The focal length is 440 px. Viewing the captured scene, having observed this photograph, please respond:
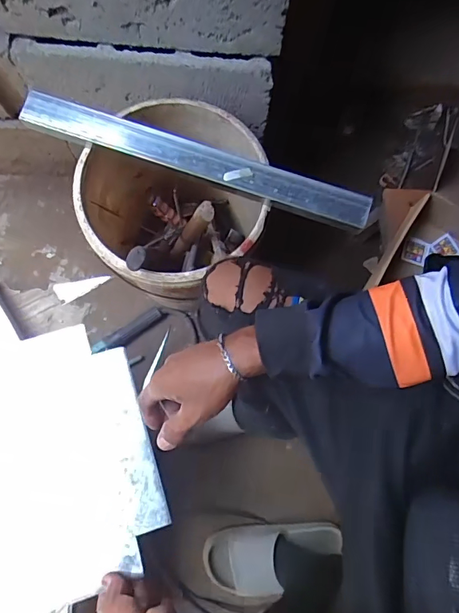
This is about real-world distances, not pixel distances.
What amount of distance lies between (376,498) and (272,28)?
2.004 feet

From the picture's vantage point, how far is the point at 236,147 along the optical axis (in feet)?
2.421

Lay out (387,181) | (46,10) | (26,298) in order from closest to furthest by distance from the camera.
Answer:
(46,10) < (26,298) < (387,181)

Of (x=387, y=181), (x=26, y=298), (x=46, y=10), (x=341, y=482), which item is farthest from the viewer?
(x=387, y=181)

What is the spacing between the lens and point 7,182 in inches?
40.69

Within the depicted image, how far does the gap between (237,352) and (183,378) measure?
62 millimetres

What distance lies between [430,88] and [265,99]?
1.921 feet

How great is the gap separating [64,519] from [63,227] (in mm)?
637

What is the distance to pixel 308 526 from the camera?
0.860 meters

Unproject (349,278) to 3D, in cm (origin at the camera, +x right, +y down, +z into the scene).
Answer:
(28.3, -6.7, 104.6)

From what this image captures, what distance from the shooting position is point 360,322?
15.92 inches

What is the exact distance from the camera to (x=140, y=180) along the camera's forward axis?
0.878 meters

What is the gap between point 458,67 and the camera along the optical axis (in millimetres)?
1022

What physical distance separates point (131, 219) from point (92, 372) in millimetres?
349

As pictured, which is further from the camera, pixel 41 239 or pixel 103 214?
pixel 41 239

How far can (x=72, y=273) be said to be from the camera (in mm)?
994

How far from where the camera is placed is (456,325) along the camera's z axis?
37.9cm

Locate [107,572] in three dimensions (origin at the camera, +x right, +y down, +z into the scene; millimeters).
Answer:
(-160, 348, 581)

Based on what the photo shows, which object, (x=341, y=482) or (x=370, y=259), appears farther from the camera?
(x=370, y=259)

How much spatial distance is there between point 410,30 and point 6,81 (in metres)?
0.786

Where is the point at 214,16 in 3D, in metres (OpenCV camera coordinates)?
(-0.021, -0.396, 0.605)

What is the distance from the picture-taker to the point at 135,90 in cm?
70.5
